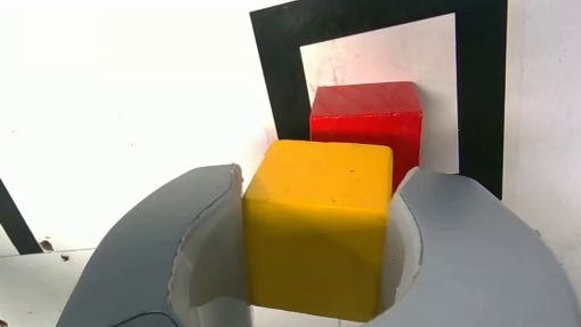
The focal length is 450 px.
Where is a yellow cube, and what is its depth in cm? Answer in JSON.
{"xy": [335, 264], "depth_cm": 11.7}
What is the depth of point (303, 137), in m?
0.211
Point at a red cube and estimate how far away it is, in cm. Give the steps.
Position in the image: (380, 113)
Edges: (311, 137), (420, 137)
Span in the image = 420 - 311 = 109 px
Actual span ≈ 3.9 cm
Depth = focal length · actual span / span in the image = 450 · 3.9 / 109 = 16.1 cm
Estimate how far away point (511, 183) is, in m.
0.201
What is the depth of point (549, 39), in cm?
16.9
